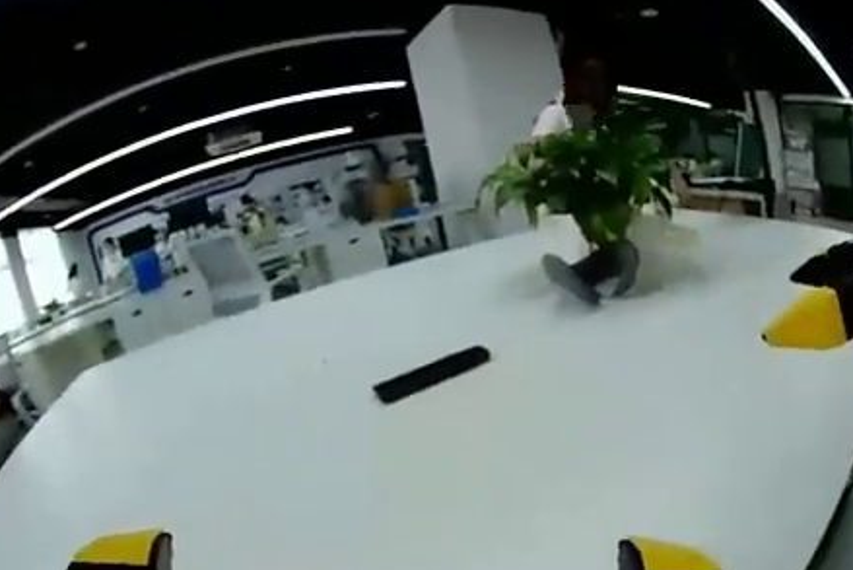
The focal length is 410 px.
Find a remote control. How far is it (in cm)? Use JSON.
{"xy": [432, 376], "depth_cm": 48.0}
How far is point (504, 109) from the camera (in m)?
2.77
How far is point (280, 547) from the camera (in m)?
0.28
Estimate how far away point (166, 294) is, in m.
2.27
